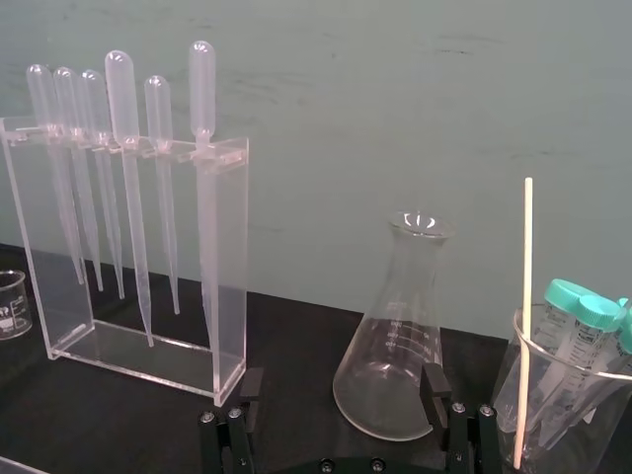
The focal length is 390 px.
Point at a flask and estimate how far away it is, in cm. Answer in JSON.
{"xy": [395, 337], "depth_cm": 25.3}
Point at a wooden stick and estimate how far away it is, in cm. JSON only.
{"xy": [525, 315], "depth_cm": 25.1}
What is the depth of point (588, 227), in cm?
57.1
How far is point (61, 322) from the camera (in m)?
0.314
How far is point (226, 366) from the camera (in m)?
0.281
